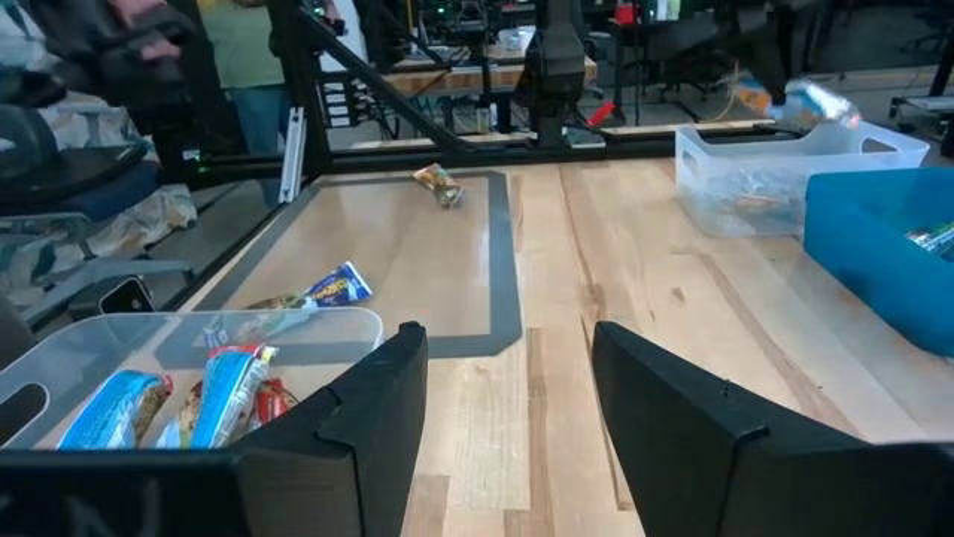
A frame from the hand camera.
how far do the fingers have to go forward to get to the teal bin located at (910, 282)
a) 11.7 cm
b) 6.8 cm
c) 20.4 cm
d) 35.3 cm
c
Work out how far left or right the teal bin is from the claw.
a) 28.3 cm to the left
b) 28.3 cm to the right
b
